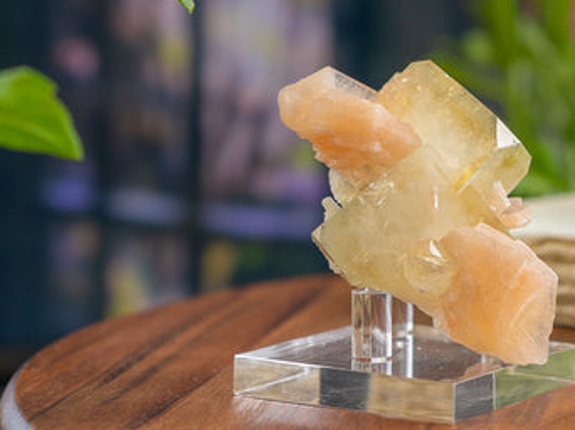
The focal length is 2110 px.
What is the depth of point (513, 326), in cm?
37.5
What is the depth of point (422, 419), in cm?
37.2
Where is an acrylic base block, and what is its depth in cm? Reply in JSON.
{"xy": [399, 377], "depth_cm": 37.4}
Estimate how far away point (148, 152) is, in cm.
74.0
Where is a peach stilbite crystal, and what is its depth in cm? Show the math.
Pixel: (427, 205)
Endpoints: (330, 71), (542, 360)
Span in pixels = √((542 − 330)² + (360 − 71)²) = 358 px
Physical span ≈ 6.4 cm
Distance = focal length × physical span / span in pixels = 2110 × 6.4 / 358 = 37.7 cm
